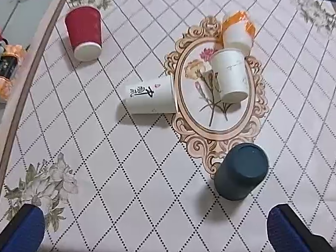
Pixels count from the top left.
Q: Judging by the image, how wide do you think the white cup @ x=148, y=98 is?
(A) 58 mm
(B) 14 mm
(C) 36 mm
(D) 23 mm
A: A
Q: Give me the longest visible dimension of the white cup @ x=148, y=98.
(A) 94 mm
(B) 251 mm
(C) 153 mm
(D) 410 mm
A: A
